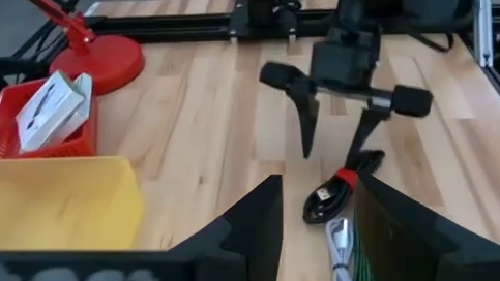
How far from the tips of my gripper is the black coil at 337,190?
26.3 centimetres
